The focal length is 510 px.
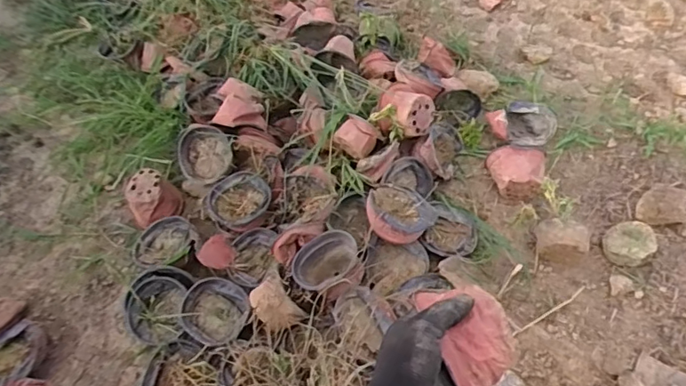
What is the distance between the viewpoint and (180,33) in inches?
45.17

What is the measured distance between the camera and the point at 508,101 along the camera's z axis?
100.1 cm

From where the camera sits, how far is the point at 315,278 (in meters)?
0.803

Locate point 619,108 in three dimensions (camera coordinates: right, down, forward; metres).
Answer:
(0.546, -0.168, 1.001)

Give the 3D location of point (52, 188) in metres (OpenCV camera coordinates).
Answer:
(-0.580, -0.008, 1.014)

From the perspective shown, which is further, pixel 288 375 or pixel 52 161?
pixel 52 161

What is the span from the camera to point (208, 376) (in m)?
0.707

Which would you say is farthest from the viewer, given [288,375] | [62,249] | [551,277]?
[62,249]

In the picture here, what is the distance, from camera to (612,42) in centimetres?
118.8

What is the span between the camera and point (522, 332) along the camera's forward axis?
75.2 cm

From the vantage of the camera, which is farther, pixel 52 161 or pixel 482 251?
pixel 52 161

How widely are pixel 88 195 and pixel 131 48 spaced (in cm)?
43.3

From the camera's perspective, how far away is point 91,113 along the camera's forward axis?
3.769ft

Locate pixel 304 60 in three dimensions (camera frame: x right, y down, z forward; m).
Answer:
(-0.075, -0.258, 0.985)

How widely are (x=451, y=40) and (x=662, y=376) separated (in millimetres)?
827

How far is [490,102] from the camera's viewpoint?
3.337 ft

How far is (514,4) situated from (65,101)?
1141 mm

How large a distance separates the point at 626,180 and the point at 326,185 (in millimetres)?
540

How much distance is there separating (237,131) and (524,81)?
1.983 ft

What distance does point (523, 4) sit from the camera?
131.6 cm

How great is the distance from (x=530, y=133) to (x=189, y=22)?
0.782 meters

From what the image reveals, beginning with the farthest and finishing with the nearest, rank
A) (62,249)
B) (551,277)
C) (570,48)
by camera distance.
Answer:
(570,48) → (62,249) → (551,277)

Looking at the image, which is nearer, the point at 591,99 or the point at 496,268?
the point at 496,268
